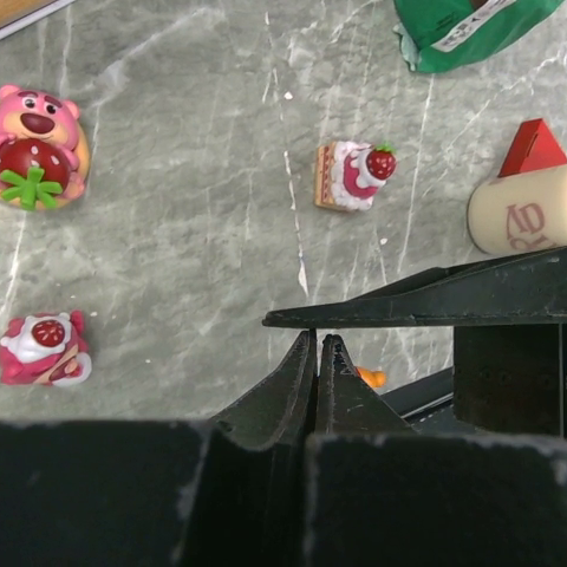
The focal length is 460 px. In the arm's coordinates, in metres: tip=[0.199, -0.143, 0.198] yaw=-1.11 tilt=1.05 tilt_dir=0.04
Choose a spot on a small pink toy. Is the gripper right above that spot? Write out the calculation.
Small pink toy: pixel (43, 349)
Going straight down, the gripper lands at: (165, 318)
Offset right in the picture ≈ -0.071 m
Offset up in the picture ≈ -0.010 m
Picture right, in the arm's axes = (cos(yaw), sin(yaw)) = (cos(-1.11), sin(-1.11)) = (0.445, -0.896)
Picture up, in the arm's axes = (-sin(yaw), cos(yaw)) = (0.896, 0.445)
Move = offset right * picture right + offset up * picture up = -0.071 * (0.445, -0.896) + (-0.010) * (0.896, 0.445) = (-0.041, 0.059) m
Goal = tip + move = (0.199, -0.143) + (-0.041, 0.059) = (0.158, -0.084) m
Length of the move = sqrt((-0.041)^2 + 0.059^2) = 0.072 m
Lined up (within 0.02 m)? 0.072 >= 0.02, so no
